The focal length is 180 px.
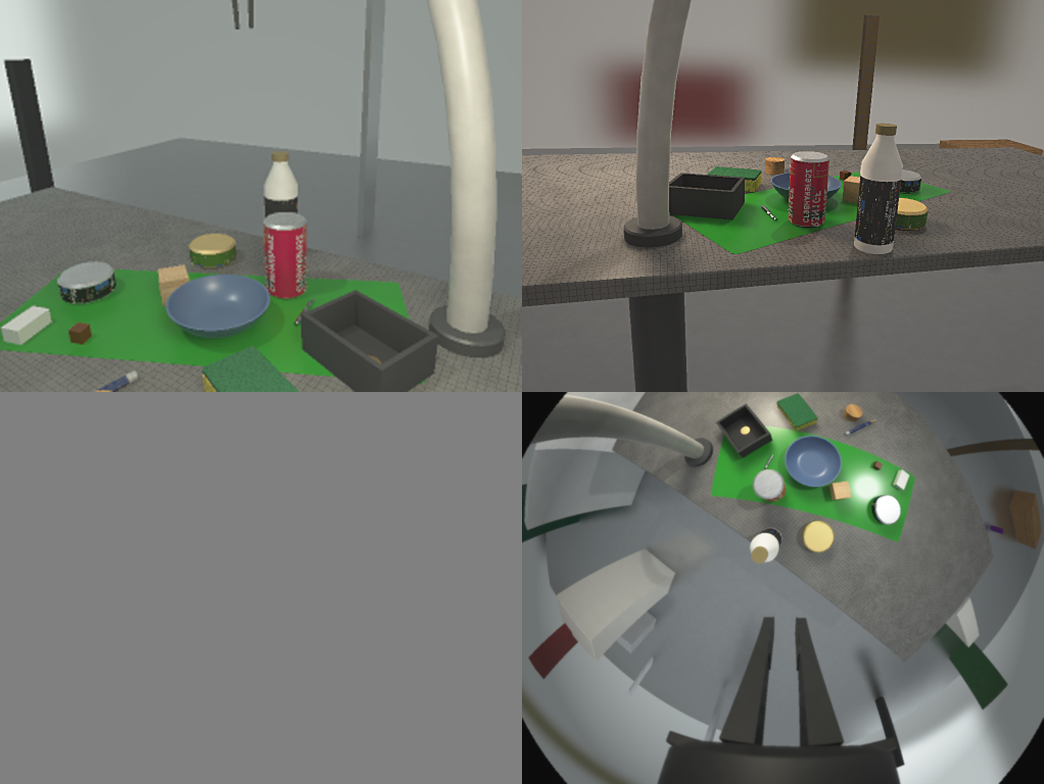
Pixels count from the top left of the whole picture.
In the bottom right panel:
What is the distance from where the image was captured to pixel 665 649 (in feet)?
6.505

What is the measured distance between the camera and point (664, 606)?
167.8cm

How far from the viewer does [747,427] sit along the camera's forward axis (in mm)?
355

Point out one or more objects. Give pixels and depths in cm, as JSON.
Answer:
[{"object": "cube", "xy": [840, 490], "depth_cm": 39.3}, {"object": "bin", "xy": [740, 422], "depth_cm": 34.9}, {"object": "bowl", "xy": [813, 460], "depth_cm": 39.6}, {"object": "can", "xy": [769, 485], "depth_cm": 33.0}, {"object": "bottle", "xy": [768, 544], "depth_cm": 34.6}]

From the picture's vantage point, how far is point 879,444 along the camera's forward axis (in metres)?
0.354

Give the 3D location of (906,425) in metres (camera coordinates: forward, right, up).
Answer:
(0.306, 0.388, 0.508)

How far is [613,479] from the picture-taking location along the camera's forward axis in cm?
79.1

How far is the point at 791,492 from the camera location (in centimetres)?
44.0

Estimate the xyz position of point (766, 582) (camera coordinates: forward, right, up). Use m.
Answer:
(1.505, -0.139, 0.044)

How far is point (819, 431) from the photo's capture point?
1.176ft

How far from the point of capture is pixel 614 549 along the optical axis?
1.416 m

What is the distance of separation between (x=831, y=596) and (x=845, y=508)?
273 millimetres

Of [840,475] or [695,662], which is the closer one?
[840,475]

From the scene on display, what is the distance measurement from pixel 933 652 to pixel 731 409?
3.084 m

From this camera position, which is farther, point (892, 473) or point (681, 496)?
point (681, 496)

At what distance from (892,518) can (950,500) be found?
0.305 m

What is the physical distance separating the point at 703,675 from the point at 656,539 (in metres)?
1.819

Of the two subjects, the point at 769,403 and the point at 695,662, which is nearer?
the point at 769,403
